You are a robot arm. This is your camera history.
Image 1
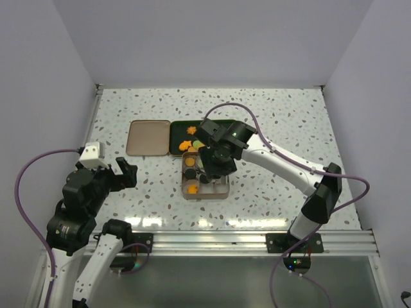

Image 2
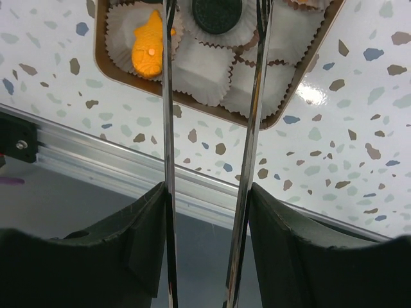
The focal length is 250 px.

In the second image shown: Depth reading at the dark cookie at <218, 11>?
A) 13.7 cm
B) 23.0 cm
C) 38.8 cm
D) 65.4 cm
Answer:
B
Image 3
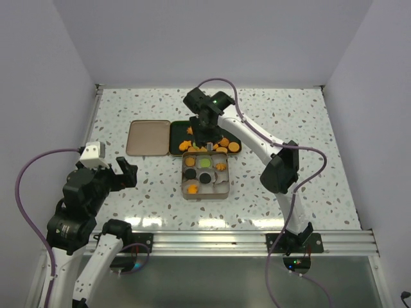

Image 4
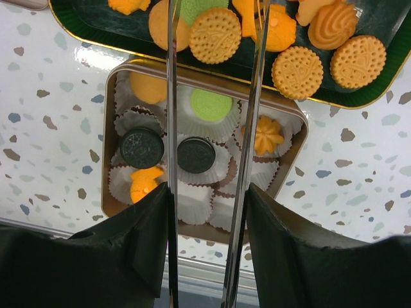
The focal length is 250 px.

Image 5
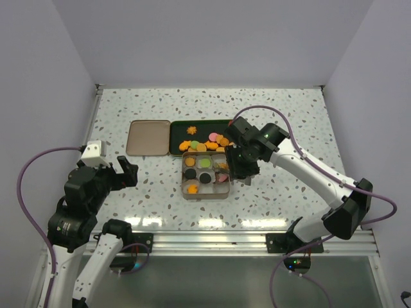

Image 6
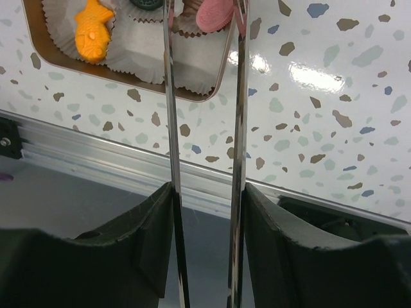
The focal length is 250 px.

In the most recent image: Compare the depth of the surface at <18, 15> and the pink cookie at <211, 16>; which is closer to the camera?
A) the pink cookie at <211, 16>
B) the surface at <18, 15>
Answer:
A
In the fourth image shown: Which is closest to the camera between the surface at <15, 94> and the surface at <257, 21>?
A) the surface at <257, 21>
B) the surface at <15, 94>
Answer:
A
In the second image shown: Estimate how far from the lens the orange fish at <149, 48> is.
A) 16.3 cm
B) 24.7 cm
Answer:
B
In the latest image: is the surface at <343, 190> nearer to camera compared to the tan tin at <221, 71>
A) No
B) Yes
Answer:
A
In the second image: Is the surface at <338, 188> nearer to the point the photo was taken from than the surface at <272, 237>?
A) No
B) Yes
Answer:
A
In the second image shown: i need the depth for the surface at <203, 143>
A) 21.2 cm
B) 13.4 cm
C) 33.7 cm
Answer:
C
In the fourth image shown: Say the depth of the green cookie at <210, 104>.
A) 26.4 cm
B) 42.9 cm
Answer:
A
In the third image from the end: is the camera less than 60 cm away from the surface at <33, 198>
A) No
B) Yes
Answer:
B
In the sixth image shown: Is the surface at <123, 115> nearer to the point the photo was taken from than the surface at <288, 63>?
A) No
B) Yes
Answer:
A
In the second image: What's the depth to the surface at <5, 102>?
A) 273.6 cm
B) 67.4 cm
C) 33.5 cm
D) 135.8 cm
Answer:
C
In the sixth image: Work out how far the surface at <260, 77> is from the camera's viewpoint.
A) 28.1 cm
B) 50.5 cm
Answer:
A
